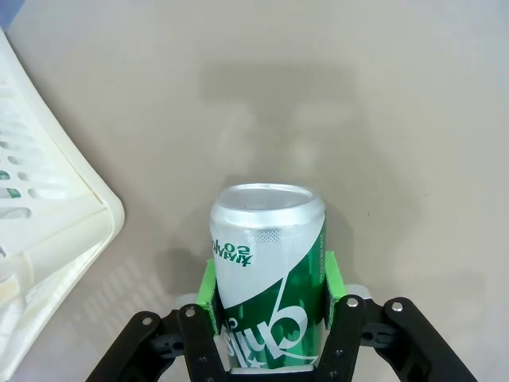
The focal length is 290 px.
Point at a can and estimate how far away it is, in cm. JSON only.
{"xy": [267, 227], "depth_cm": 10.2}
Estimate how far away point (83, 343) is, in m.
0.192
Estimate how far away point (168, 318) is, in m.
0.103
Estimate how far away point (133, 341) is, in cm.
8.6
